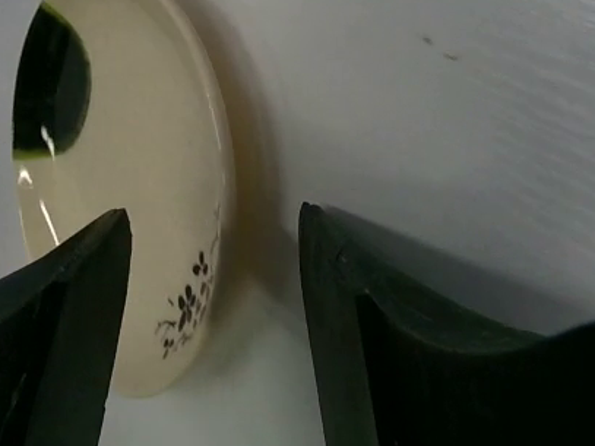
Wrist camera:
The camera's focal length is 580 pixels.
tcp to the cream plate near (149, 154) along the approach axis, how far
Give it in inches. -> 1.6 inches
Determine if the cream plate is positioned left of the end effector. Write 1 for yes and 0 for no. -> 1
